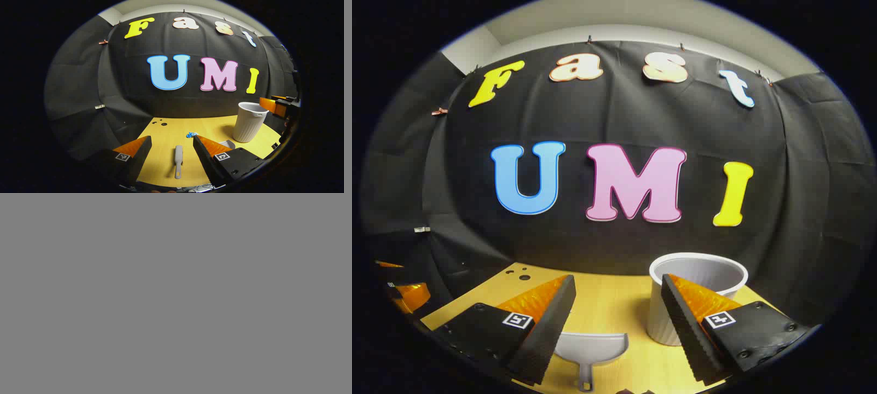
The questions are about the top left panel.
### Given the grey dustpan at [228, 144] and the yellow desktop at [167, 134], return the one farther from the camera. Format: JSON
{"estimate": "yellow desktop"}

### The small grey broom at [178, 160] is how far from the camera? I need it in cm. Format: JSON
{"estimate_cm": 27.8}

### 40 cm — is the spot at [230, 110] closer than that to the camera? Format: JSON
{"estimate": false}

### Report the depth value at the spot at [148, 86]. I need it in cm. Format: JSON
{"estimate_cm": 65.4}

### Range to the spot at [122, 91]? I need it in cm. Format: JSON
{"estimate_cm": 64.2}

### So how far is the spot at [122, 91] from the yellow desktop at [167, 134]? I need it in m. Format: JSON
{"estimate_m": 0.534}

